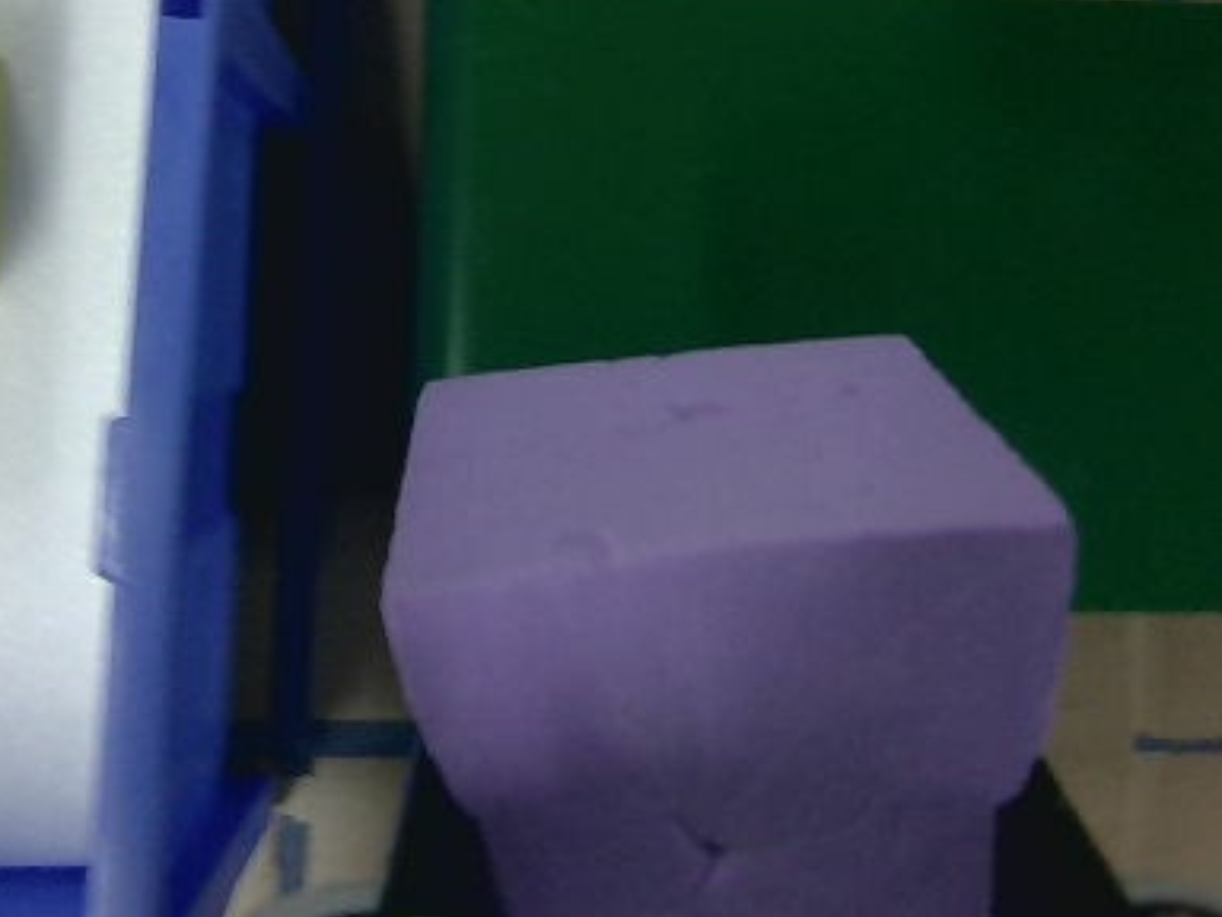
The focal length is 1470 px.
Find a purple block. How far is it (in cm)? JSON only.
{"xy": [723, 600], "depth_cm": 13.0}
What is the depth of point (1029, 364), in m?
0.347
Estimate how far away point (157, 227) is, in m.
0.278
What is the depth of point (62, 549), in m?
0.372
